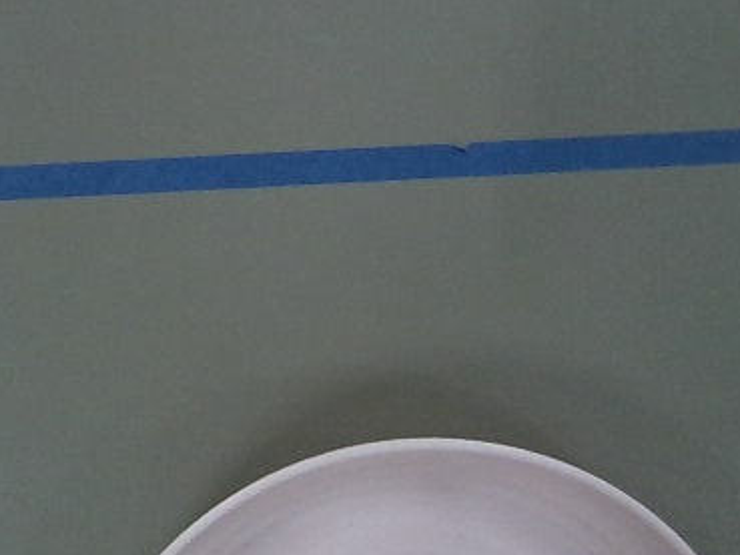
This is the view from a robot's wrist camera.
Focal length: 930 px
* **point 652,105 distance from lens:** 286mm.
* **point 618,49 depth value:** 284mm.
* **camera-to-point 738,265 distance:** 294mm.
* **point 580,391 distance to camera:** 292mm.
